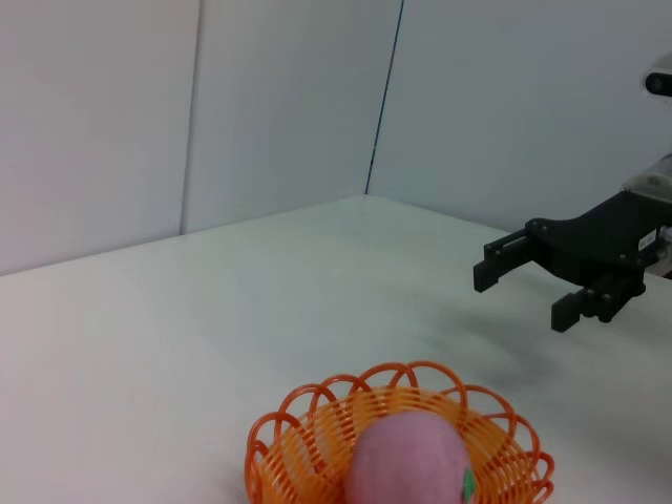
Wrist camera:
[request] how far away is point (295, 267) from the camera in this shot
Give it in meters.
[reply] Roughly 0.610 m.
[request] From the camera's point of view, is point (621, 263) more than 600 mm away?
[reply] No.
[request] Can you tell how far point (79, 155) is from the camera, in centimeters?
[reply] It's 51.0 cm away.
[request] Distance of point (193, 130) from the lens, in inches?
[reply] Point (193, 130) sits about 23.8 in away.
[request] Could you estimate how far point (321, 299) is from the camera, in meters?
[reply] Point (321, 299) sits about 0.545 m away.
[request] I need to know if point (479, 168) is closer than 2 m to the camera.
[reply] Yes.
